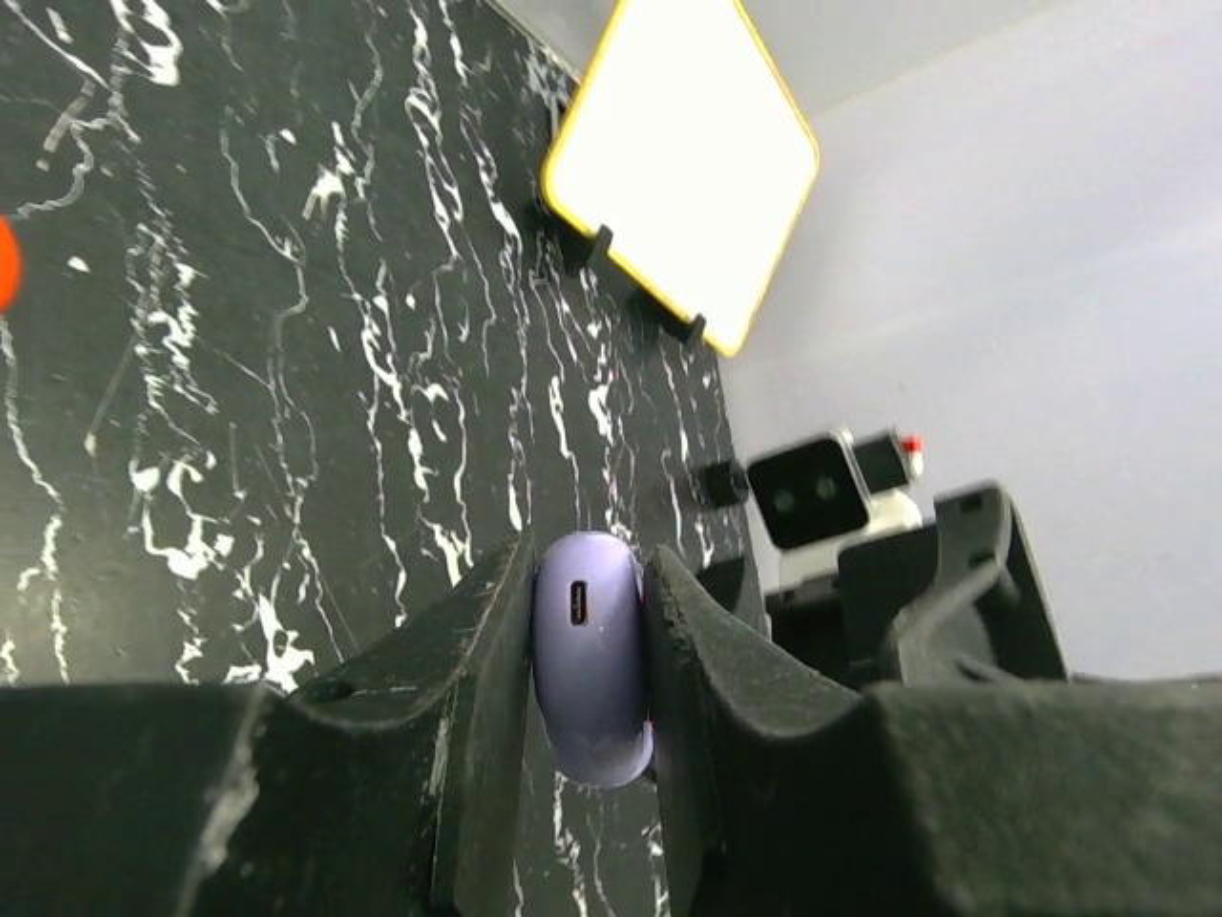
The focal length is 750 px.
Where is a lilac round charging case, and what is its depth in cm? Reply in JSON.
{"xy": [587, 621], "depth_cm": 12.7}
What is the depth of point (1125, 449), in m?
0.581
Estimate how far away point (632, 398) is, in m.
0.560
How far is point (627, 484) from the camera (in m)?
0.523
